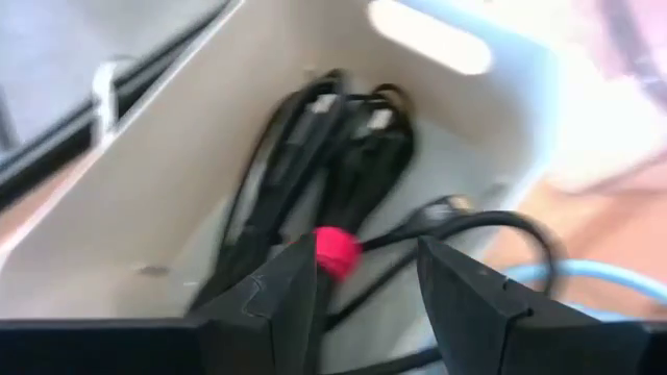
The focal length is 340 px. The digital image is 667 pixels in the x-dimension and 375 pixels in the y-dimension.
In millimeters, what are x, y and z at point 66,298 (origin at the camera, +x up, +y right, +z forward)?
(-44, -111, 137)

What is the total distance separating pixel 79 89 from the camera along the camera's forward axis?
1.495 meters

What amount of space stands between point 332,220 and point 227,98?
7.7 centimetres

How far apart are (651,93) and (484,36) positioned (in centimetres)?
12.7

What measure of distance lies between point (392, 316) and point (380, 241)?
0.039m

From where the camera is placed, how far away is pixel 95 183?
13.9cm

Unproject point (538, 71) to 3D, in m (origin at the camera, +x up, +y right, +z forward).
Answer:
(0.044, 0.074, 0.123)

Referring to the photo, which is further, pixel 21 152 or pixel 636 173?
pixel 21 152

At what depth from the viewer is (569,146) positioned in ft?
0.596

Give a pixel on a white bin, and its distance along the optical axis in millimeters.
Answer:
[188,178], 165 millimeters

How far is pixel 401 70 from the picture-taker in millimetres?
181

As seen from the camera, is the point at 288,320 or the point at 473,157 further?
the point at 473,157

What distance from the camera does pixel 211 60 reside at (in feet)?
0.485

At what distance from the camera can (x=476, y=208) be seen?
0.176 metres

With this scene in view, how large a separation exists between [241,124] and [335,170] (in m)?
0.055

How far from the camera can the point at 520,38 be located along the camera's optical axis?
0.120 metres

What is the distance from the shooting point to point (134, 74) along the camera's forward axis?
0.230 m

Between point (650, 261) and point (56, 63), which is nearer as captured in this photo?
point (650, 261)
